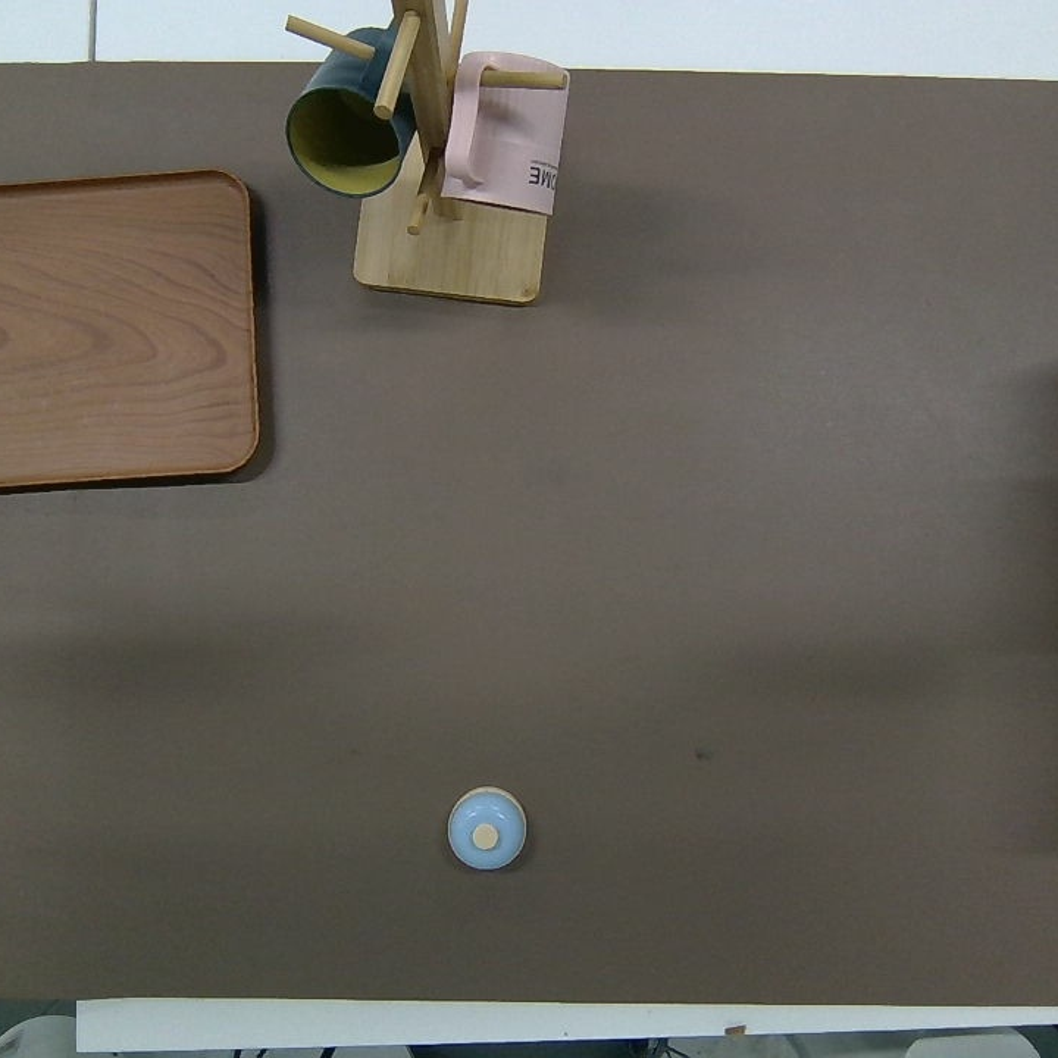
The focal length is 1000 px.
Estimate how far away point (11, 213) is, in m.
0.873
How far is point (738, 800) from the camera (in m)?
0.838
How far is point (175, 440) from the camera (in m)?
0.850
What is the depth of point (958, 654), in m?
0.845
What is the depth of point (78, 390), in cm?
85.3
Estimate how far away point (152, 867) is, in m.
0.823
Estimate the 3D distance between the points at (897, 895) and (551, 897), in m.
0.287
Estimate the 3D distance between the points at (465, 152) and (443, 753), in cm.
47.1
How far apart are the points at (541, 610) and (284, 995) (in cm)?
37.7
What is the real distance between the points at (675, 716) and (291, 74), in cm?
65.0
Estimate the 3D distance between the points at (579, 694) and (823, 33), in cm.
62.4
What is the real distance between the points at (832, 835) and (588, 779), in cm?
21.0
